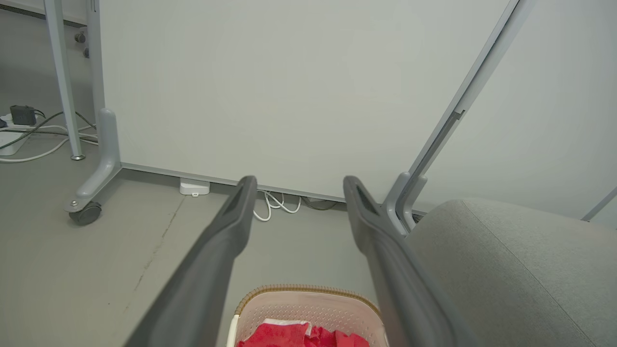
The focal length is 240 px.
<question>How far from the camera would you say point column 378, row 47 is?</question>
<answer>Somewhere near 0.626m.</answer>
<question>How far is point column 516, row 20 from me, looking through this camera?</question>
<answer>0.621m from the camera.</answer>
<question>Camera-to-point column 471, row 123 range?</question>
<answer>Depth: 0.790m.</answer>
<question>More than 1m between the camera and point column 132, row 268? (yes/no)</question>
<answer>No</answer>
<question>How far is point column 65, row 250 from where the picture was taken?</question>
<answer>It's 0.520m away.</answer>
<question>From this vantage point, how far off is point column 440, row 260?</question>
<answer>0.554m or so.</answer>
